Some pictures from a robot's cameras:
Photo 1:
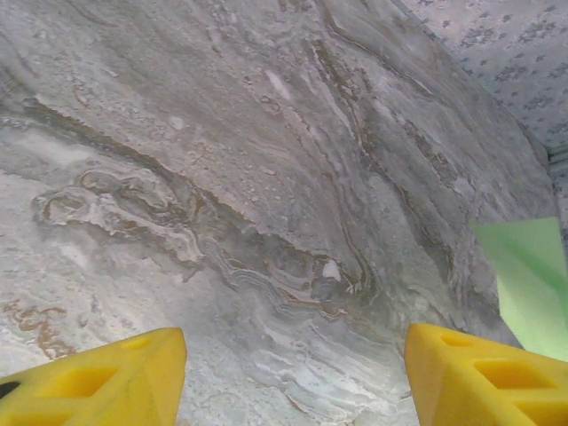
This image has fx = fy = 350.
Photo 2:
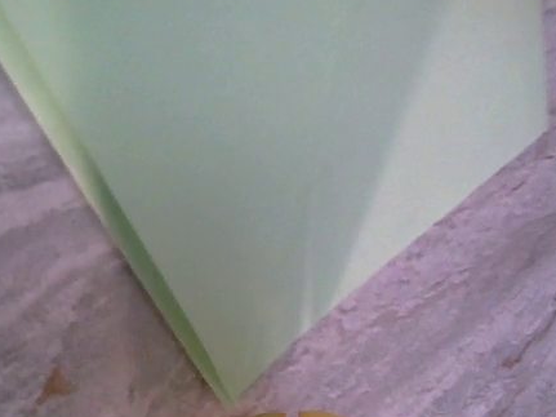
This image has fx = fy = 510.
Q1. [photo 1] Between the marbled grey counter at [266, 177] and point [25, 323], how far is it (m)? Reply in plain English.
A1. Between point [25, 323] and the marbled grey counter at [266, 177], the distance is 0.189 m.

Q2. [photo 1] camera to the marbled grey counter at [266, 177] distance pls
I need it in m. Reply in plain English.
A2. Along the camera's viewing axis, the marbled grey counter at [266, 177] is 0.297 m out.

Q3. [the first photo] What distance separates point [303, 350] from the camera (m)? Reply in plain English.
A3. The distance between the lens and point [303, 350] is 0.279 m.

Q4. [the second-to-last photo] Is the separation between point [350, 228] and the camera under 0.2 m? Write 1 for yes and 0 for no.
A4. 0

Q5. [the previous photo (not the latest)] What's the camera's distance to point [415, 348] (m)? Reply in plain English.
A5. The scene depth at point [415, 348] is 0.086 m.

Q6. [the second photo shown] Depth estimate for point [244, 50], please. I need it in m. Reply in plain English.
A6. The range from the camera to point [244, 50] is 0.073 m.

